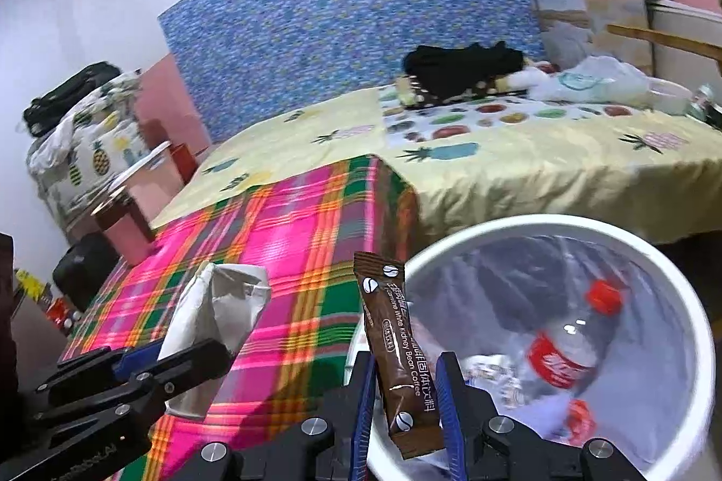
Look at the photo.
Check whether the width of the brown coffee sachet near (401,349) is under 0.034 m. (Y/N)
Y
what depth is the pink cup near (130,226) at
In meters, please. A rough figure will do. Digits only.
0.43
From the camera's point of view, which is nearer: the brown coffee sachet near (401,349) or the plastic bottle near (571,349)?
brown coffee sachet
